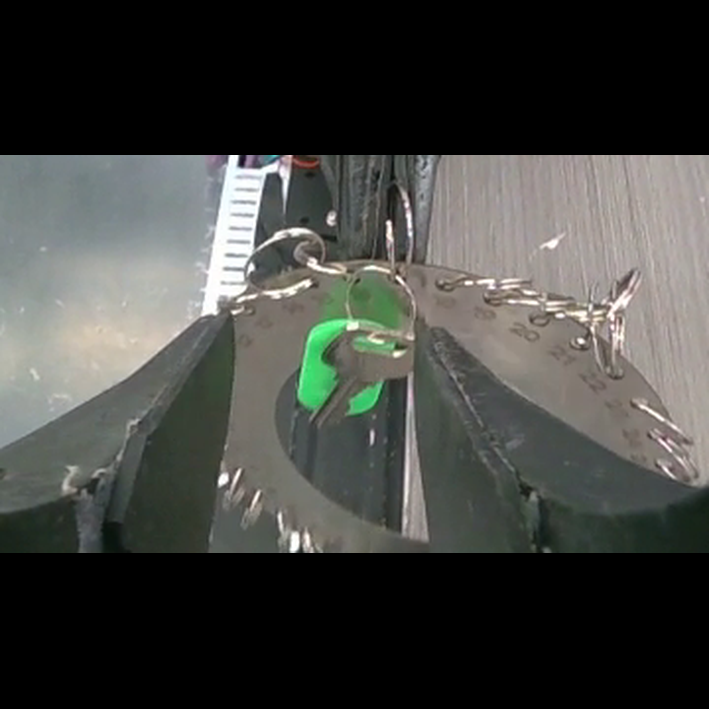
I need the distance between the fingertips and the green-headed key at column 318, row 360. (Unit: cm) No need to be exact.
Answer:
4
